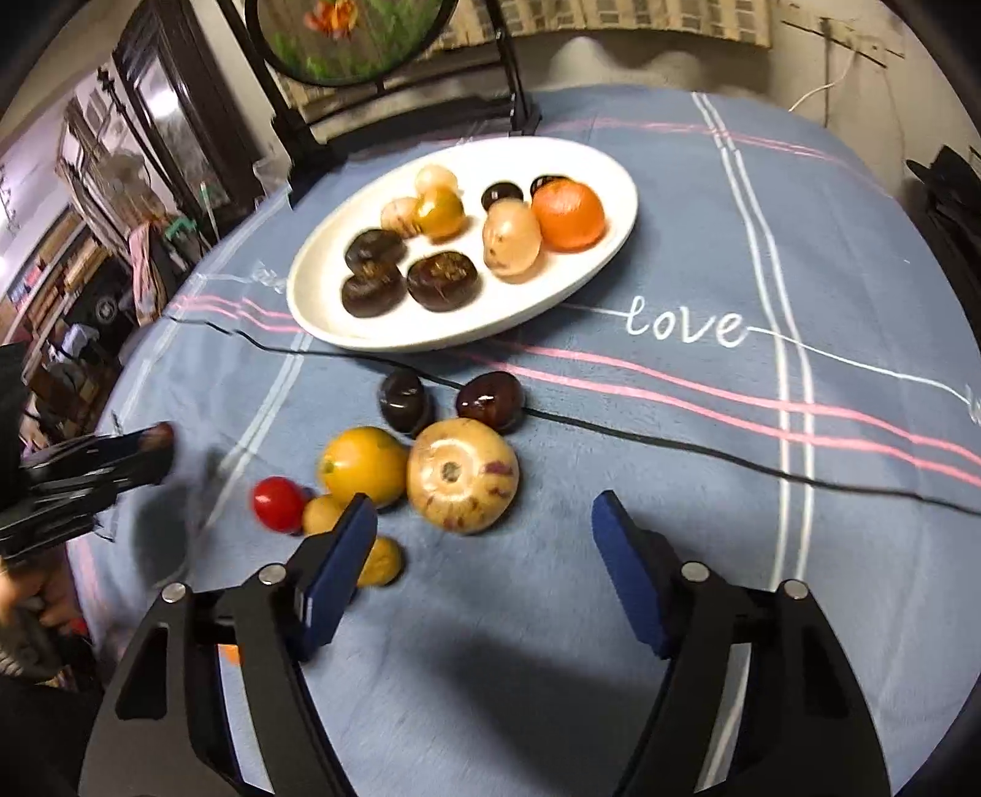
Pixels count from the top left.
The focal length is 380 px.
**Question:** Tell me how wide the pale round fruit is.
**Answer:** about 4.5 cm

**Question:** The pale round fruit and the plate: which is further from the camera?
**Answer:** the plate

